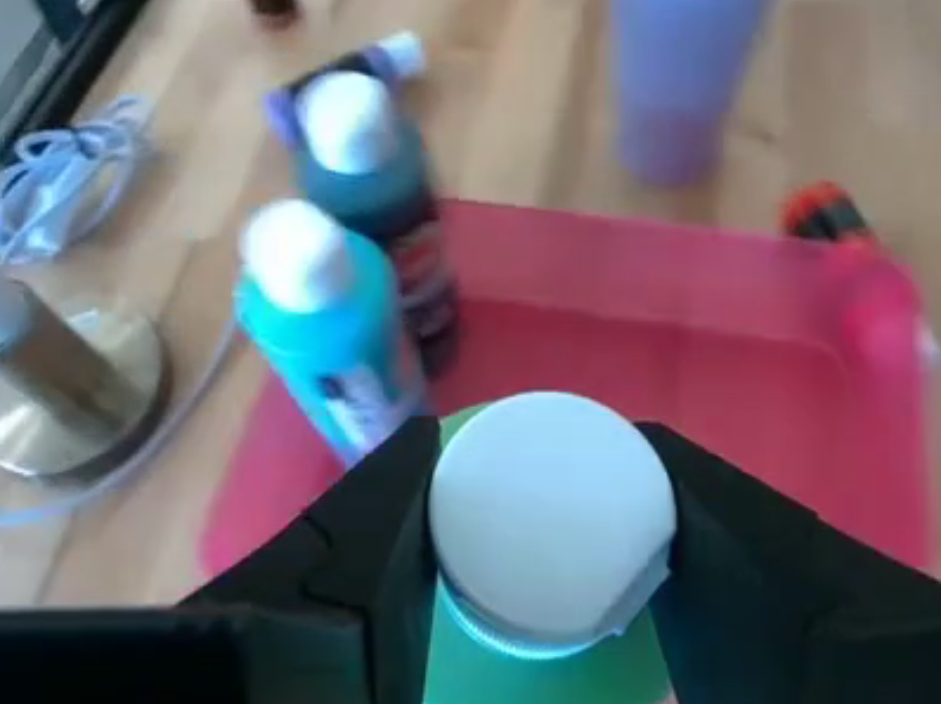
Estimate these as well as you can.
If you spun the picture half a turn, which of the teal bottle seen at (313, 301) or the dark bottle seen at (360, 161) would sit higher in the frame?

the teal bottle

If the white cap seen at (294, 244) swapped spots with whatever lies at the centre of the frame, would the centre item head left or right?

left

